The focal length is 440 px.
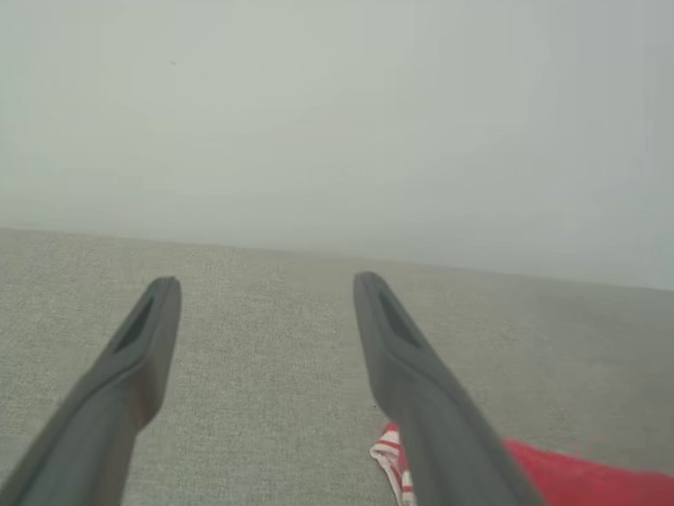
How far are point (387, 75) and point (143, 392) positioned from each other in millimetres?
582

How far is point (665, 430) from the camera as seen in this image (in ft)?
1.111

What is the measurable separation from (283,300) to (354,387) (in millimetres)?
114

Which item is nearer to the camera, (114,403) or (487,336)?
(114,403)

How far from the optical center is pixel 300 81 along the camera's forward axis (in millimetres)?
574

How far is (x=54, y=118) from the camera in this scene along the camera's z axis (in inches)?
21.53

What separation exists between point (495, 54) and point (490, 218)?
9.38 inches

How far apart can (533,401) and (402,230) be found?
1.288ft

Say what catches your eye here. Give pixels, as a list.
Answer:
- garment (611,503)

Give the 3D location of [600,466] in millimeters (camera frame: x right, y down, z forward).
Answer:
(168, 137, 295)

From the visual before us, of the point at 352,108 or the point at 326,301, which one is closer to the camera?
the point at 326,301

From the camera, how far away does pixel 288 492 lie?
0.783 ft

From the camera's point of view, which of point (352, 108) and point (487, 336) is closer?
point (487, 336)

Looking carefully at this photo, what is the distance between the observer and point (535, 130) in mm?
655

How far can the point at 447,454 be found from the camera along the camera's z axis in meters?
0.066

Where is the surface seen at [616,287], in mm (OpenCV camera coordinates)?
(330, 41, 555)

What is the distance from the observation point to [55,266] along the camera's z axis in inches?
15.24

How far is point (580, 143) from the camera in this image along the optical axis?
67.5 cm
